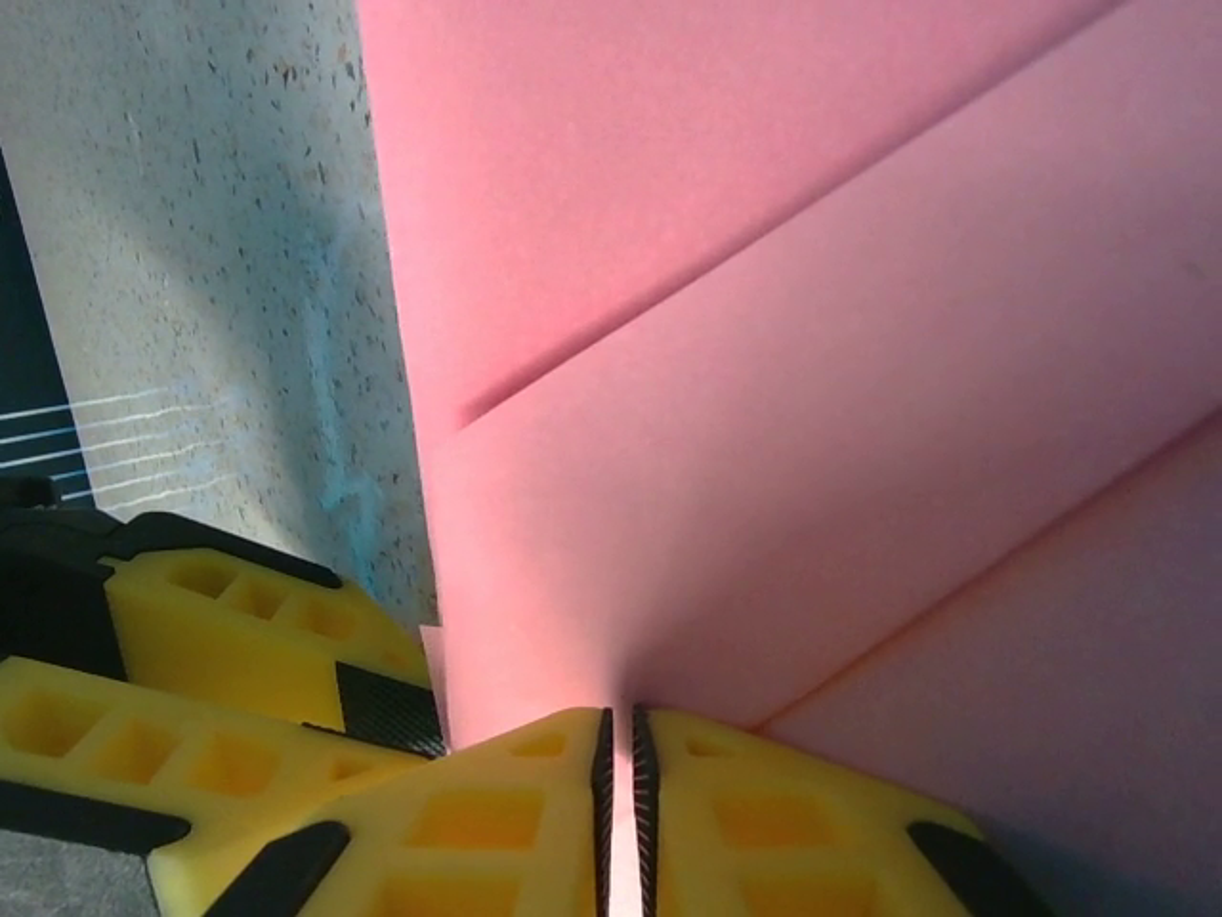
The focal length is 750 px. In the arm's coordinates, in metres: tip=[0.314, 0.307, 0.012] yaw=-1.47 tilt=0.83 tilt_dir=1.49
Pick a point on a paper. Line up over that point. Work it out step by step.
Paper: at (821, 365)
Going straight down, the gripper lands at: (657, 723)
Gap right in the picture: about 0.020 m
Gap up in the picture: about 0.050 m
Picture right, in the arm's axes = (cos(yaw), sin(yaw)) = (cos(-1.47), sin(-1.47)) = (0.101, -0.995)
Picture up, in the arm's axes = (-sin(yaw), cos(yaw)) = (0.995, 0.101)
Move = gap right * picture right + gap up * picture up = 0.020 * (0.101, -0.995) + 0.050 * (0.995, 0.101) = (0.052, -0.015) m
New position = tip + move = (0.314, 0.307) + (0.052, -0.015) = (0.366, 0.292) m
Distance to move = sqrt(0.052^2 + (-0.015)^2) = 0.054 m
Lined up before the move (within 0.02 m)? 0.054 >= 0.02, so no
